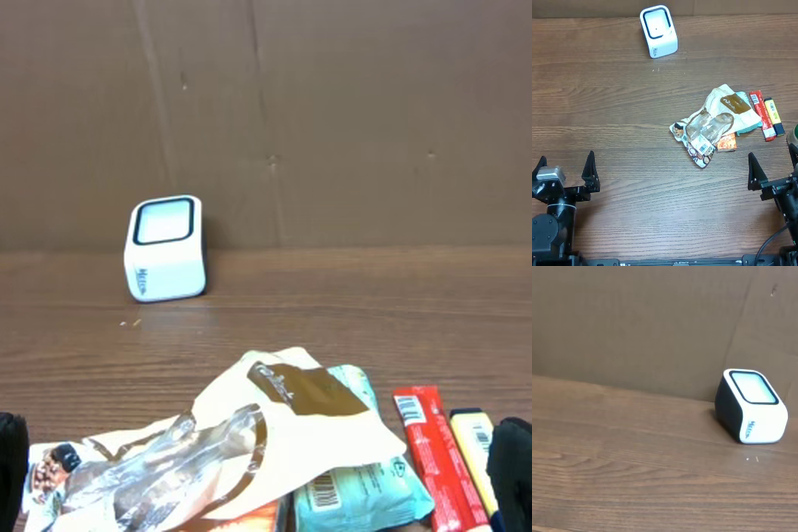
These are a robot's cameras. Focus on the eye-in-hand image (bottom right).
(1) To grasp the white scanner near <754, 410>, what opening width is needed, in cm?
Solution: About 12cm
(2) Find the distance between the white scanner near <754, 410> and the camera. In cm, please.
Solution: About 48cm
